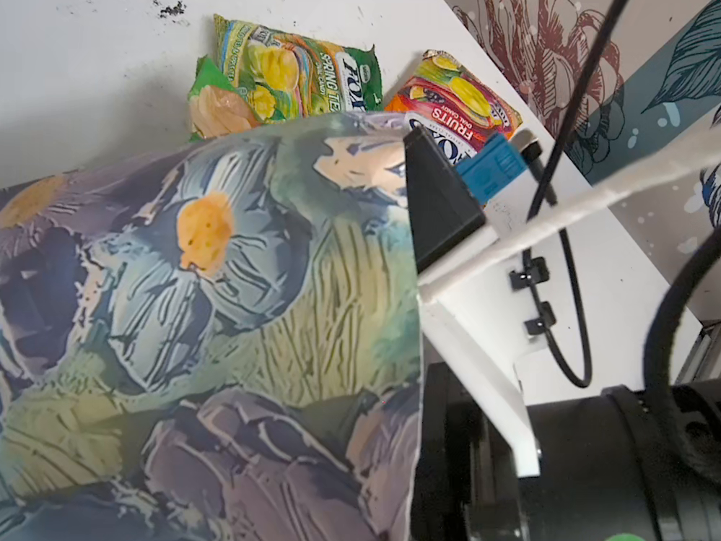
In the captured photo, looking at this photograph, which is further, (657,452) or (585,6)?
(585,6)

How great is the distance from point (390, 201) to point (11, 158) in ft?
1.09

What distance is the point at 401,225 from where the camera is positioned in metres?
0.12

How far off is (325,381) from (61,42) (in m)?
0.41

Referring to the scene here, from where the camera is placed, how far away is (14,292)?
0.15 meters

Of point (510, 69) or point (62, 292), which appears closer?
point (62, 292)

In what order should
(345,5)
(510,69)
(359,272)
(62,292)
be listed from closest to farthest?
(359,272), (62,292), (345,5), (510,69)

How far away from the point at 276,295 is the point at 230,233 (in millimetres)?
24

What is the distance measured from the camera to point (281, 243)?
0.434 feet

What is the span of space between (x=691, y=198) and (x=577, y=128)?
0.16 metres

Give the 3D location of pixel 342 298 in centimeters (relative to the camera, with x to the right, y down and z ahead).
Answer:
(-0.4, 0.7, 12.0)

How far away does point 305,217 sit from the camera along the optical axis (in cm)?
13.3

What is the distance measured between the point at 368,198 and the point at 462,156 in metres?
0.37

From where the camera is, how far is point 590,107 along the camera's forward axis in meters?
0.61

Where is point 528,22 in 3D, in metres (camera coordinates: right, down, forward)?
(0.218, -0.297, 0.622)

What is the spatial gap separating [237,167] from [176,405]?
6.5 cm

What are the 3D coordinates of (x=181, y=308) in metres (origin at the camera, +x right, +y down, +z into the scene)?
(-0.048, 0.010, 0.136)

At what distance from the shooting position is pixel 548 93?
0.65m

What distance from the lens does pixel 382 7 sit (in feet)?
1.87

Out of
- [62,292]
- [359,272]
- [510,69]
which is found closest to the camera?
[359,272]

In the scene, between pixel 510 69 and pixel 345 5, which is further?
pixel 510 69

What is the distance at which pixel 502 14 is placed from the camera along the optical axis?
2.120 feet

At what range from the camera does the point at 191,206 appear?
146 mm
